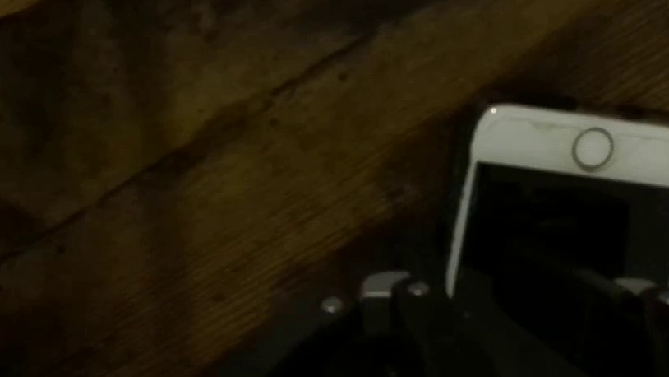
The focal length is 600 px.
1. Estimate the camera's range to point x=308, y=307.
119 mm
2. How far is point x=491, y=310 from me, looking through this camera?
163 mm
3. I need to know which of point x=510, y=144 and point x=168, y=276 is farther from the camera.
point x=168, y=276
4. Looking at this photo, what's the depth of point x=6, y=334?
181 mm
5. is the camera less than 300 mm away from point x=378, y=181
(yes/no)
yes
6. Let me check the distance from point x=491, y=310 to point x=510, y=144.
46 mm
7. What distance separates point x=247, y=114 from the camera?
165 mm
